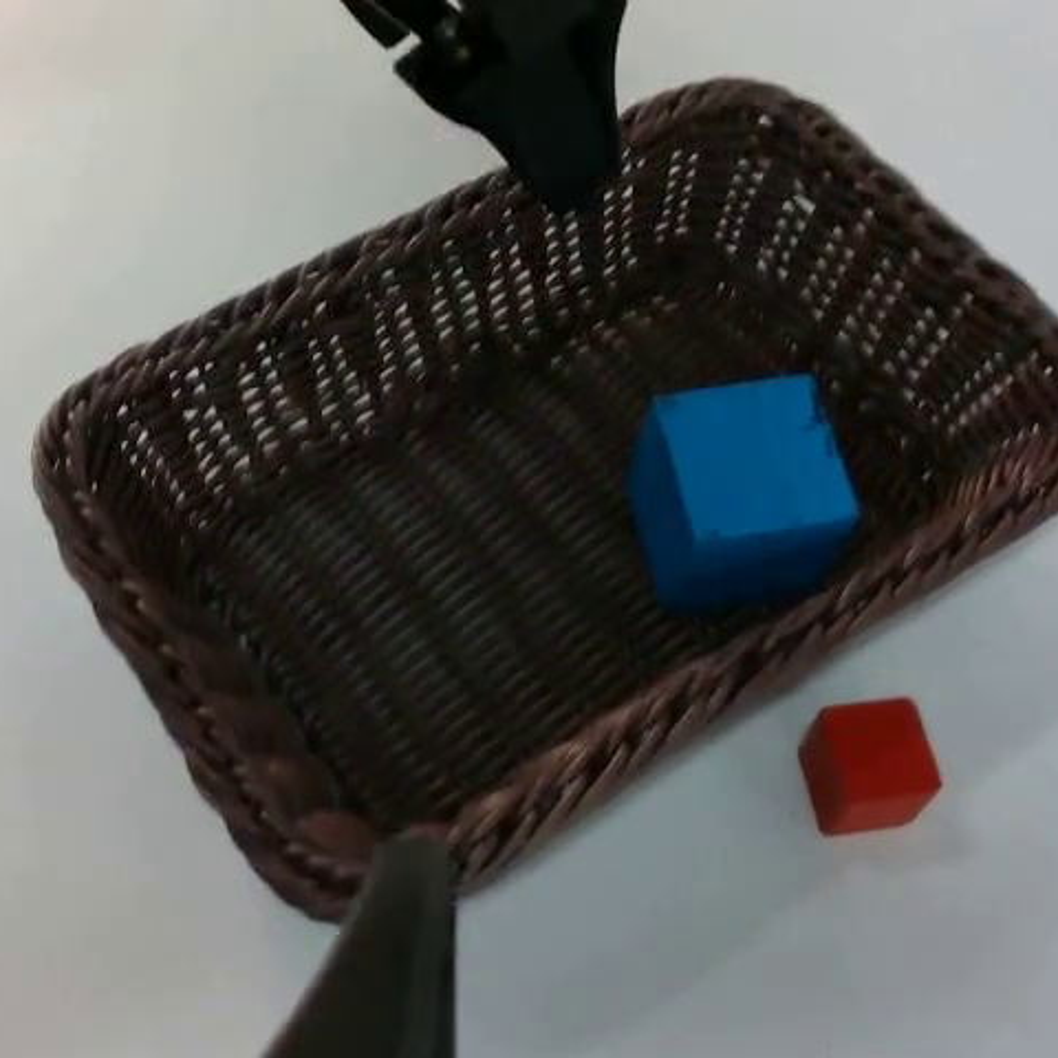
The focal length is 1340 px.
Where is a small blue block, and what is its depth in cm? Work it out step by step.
Location: (746, 505)
Edges: (725, 387), (761, 602)
Span in the image = sqrt((761 - 725)^2 + (602 - 387)^2) = 218 px
Physical span: about 6.9 cm
Distance = focal length * physical span / span in the image = 1340 * 6.9 / 218 = 42.4 cm
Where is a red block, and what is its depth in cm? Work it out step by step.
Location: (867, 759)
Edges: (805, 776), (931, 755)
Span in the image = sqrt((931 - 805)^2 + (776 - 755)^2) = 128 px
Physical span: about 3.6 cm
Distance = focal length * physical span / span in the image = 1340 * 3.6 / 128 = 37.7 cm
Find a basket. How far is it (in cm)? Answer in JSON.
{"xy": [338, 508], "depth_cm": 45.0}
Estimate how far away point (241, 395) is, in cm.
43.1
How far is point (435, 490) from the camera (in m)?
0.454
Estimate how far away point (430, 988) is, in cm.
8.9
